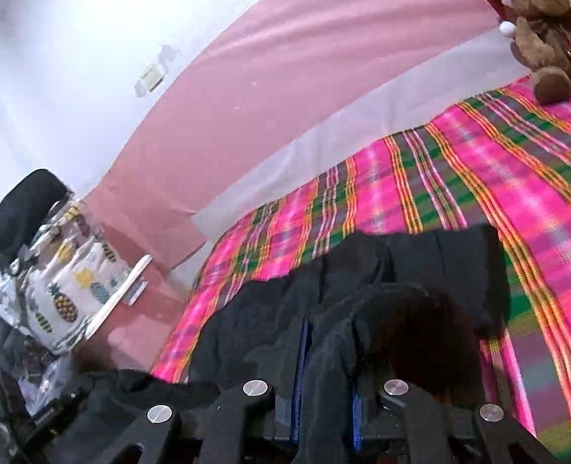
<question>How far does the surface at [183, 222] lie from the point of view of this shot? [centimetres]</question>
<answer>Approx. 136.0 centimetres.</answer>
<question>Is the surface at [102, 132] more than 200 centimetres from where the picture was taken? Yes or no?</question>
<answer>No.</answer>
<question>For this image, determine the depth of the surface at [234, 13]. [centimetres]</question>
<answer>Approx. 82.5 centimetres.</answer>
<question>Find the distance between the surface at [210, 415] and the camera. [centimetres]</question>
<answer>Approx. 6.8 centimetres.</answer>
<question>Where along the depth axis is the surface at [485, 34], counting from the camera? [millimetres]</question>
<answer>Approx. 645 millimetres.</answer>
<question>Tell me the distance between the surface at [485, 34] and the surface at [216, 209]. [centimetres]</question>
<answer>Approx. 117.0 centimetres.</answer>
